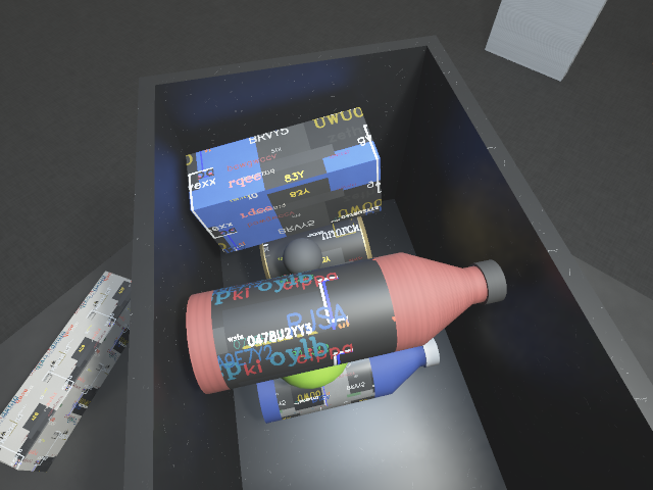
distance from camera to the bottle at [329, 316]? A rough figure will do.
246 millimetres.
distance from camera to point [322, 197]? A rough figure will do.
374 millimetres.
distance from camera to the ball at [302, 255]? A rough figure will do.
370 millimetres.
